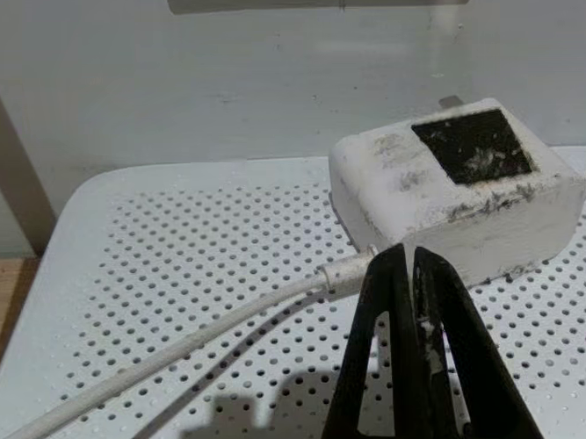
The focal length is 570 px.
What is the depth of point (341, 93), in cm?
19.8
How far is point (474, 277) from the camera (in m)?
0.163
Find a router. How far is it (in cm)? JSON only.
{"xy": [149, 316], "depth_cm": 15.8}
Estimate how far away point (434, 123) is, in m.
0.166
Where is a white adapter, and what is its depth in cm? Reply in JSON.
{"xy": [456, 184], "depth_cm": 14.8}
